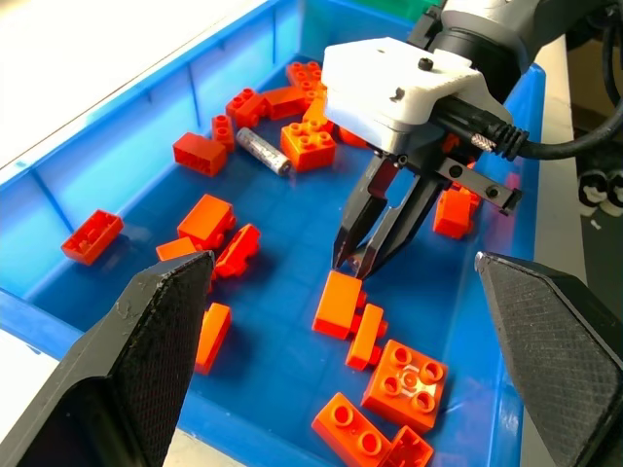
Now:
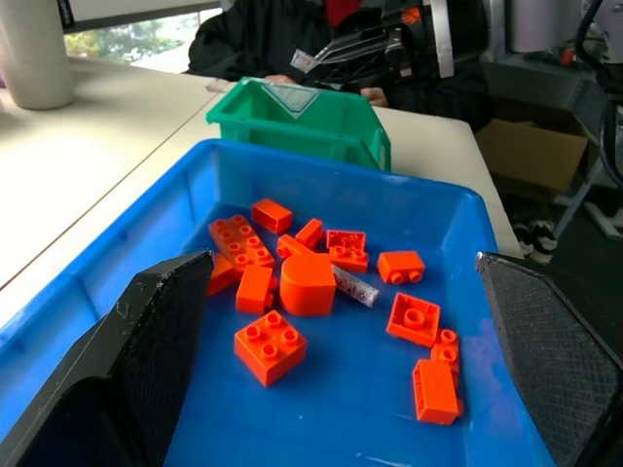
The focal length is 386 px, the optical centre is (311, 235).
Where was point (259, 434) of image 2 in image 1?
[306, 211]
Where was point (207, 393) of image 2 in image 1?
[271, 178]
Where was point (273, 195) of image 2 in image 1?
hidden
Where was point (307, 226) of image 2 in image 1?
hidden
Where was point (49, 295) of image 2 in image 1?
[168, 68]
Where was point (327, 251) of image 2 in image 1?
hidden
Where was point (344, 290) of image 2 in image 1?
hidden
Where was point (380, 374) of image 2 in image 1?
hidden
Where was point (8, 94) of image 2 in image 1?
out of view
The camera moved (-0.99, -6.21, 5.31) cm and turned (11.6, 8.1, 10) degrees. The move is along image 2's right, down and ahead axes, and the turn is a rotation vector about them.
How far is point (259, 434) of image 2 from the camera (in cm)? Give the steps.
In image 1: (306, 211)
Lens distortion: small
Corrected for the turn = (306, 211) rotated by (-11.6, -8.1, -10) degrees = (253, 296)
Disparity in y = 296 - 434 = -138 px
Pixels from centre = 296 - 235 = 61 px
Depth = (focal length · move down - pixels from centre · move ahead) / disparity = (386 · (-6.21) - 61 · 5.31) / (-138) = (-2397.06 - 323.91) / (-138) = -2720.97 / (-138) = 19.7 cm
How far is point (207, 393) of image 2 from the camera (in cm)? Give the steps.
In image 1: (271, 178)
Lens distortion: small
Corrected for the turn = (271, 178) rotated by (-11.6, -8.1, -10) degrees = (213, 269)
Disparity in y = 269 - 393 = -124 px
Pixels from centre = 269 - 235 = 34 px
Depth = (focal length · move down - pixels from centre · move ahead) / disparity = (386 · (-6.21) - 34 · 5.31) / (-124) = (-2397.06 - 180.54) / (-124) = -2577.6 / (-124) = 20.8 cm
